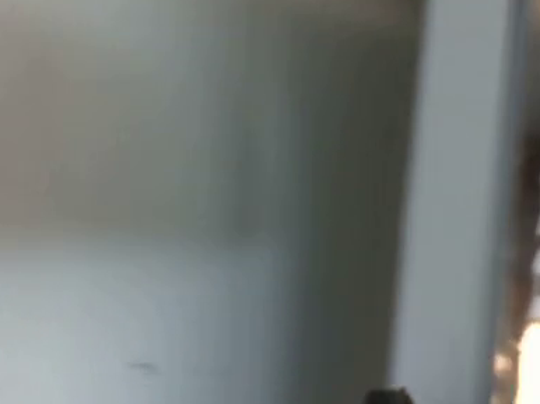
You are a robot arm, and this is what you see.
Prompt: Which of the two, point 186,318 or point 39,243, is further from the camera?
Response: point 186,318

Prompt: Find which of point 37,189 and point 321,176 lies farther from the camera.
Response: point 321,176

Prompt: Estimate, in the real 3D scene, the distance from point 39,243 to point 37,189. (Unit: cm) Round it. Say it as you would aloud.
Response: one centimetre

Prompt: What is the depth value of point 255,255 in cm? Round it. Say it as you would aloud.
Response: twenty centimetres

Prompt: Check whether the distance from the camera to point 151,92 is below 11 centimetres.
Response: no

